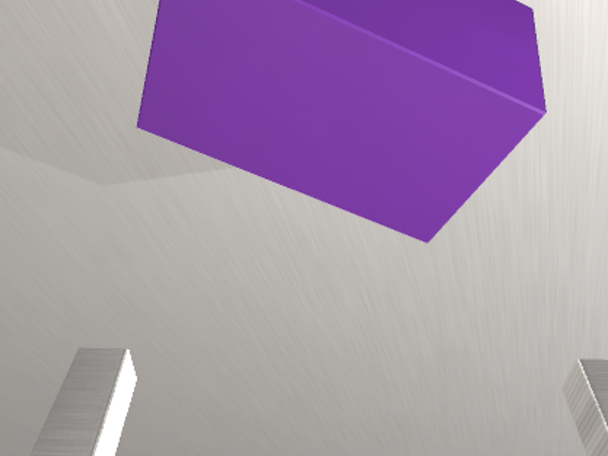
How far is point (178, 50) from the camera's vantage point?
7.66 inches

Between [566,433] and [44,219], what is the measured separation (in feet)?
1.466

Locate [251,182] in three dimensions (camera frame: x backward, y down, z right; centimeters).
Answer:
(-33.5, -2.6, -3.0)

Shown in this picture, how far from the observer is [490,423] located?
0.502 m

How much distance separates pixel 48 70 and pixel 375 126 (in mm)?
189

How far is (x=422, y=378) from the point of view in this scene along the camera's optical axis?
1.528 ft

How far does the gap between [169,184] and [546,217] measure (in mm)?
214

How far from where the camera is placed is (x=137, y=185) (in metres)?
0.355

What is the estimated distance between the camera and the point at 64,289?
1.525 ft

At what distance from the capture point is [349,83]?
192 mm

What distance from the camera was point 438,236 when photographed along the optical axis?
33.9 cm

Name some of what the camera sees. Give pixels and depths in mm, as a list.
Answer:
- box [347,85]: 192 mm

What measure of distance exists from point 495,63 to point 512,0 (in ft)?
0.168

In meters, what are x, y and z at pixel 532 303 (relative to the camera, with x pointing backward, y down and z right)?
(-0.369, 0.048, 0.146)

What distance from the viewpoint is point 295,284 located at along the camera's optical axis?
1.319 feet

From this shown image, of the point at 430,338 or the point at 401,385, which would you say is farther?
the point at 401,385
